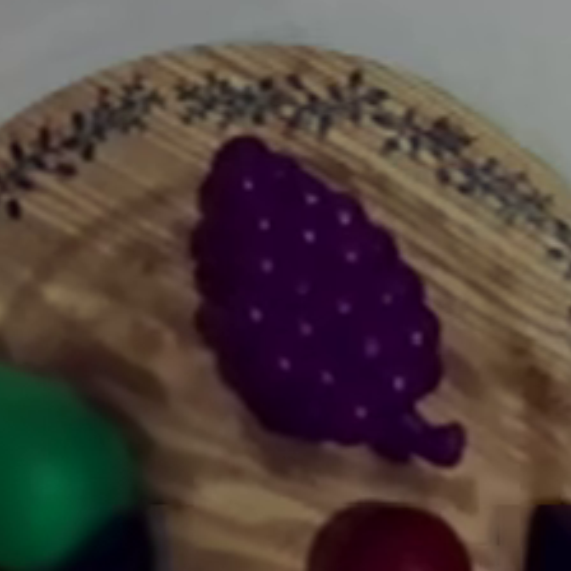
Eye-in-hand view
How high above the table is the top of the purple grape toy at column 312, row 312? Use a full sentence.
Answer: Measured up from the table, the highest point of the purple grape toy at column 312, row 312 is at 51 mm.
